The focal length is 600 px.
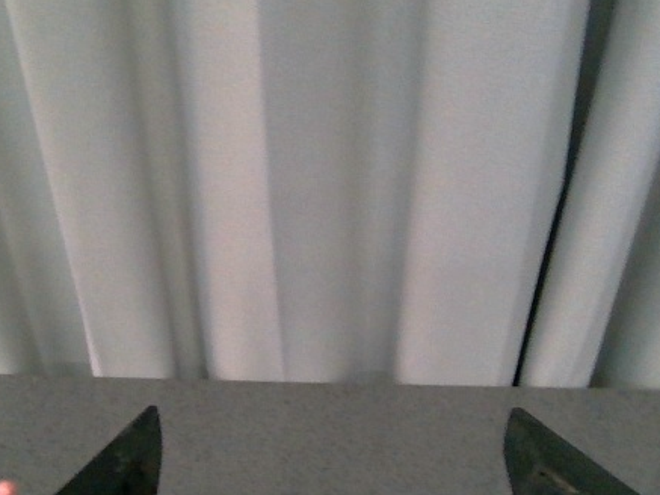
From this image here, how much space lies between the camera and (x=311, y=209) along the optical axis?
1.672ft

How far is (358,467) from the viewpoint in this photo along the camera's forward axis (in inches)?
20.03

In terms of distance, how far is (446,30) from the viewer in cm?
44.8

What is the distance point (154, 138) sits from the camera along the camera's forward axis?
515 mm

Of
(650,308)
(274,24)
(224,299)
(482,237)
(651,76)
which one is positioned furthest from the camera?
(650,308)

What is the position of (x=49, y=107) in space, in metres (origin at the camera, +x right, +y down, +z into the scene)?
(-0.215, -0.107, 0.449)

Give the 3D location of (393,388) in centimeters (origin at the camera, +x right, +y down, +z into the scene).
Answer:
(6.2, 14.2, 60.1)

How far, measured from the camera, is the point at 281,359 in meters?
0.585

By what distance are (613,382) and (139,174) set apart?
1.709 ft

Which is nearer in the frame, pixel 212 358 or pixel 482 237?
pixel 482 237

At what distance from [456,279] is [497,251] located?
0.043 meters

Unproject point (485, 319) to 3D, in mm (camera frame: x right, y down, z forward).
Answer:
(142, 67, 568)

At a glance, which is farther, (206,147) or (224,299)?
(224,299)

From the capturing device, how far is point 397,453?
52.5cm

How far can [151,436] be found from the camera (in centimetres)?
8.8

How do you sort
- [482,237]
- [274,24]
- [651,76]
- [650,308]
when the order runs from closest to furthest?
[274,24]
[651,76]
[482,237]
[650,308]

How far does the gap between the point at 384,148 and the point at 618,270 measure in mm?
233

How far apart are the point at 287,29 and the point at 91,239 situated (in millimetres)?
244

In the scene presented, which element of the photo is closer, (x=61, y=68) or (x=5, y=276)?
(x=61, y=68)

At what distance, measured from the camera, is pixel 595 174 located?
50.5 centimetres

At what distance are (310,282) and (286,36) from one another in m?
0.214

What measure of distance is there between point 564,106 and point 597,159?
0.053m

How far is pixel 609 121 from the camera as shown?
1.589 ft
